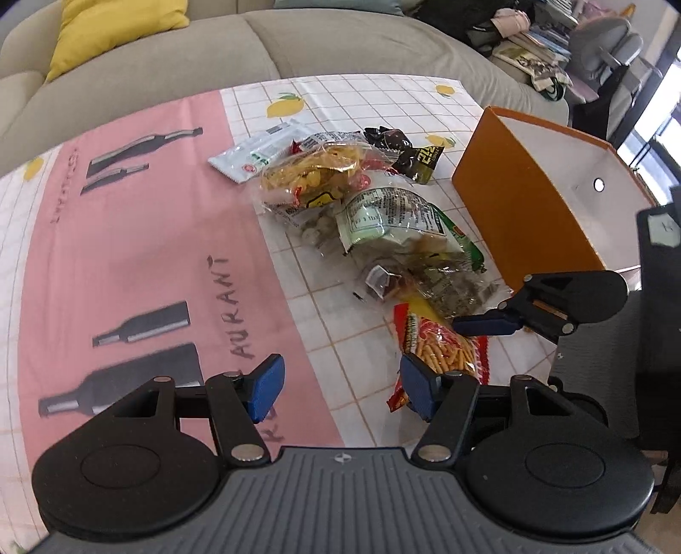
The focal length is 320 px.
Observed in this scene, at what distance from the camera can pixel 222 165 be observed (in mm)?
328

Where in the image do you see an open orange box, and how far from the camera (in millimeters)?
(533, 204), 244 millimeters

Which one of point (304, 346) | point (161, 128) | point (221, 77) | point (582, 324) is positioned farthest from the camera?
point (221, 77)

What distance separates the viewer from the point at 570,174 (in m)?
0.404

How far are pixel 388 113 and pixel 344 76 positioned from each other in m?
0.145

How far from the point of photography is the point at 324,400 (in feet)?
0.763

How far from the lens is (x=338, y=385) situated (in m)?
0.240

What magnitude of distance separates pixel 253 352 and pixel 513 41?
1.233 m

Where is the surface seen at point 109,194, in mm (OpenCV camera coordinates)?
(-283, -109, 299)

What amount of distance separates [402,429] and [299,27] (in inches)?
34.73

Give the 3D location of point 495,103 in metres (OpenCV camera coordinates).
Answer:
(0.426, -0.505, 0.706)

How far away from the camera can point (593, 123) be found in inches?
34.11

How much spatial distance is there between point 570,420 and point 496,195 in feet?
0.927

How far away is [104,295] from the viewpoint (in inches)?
9.56

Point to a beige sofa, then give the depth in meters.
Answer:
(298, 41), 0.573 meters

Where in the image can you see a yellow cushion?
[114,25]

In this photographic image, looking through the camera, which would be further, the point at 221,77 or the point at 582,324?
the point at 221,77

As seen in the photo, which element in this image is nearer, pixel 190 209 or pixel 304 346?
pixel 304 346

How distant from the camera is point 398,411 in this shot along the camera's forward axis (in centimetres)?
23.5

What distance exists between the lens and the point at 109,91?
41.6cm
